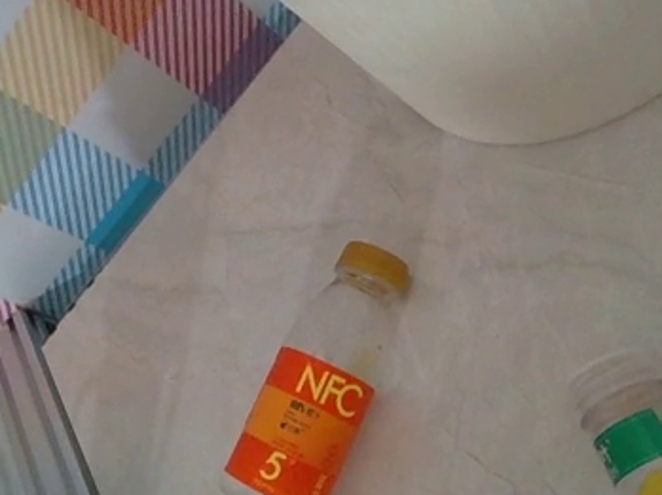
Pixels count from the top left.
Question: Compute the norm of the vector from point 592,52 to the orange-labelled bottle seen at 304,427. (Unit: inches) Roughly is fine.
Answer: 9 in

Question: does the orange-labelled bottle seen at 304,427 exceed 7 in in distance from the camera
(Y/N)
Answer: Y

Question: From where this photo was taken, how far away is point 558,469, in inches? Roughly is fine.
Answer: 15 in

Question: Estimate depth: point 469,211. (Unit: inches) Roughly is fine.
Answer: 18 in

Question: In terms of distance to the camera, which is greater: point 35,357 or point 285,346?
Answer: Point 35,357

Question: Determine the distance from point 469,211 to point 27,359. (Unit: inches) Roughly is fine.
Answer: 17 in

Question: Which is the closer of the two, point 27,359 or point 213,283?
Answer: Point 213,283

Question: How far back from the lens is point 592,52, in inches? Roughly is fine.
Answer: 14 in

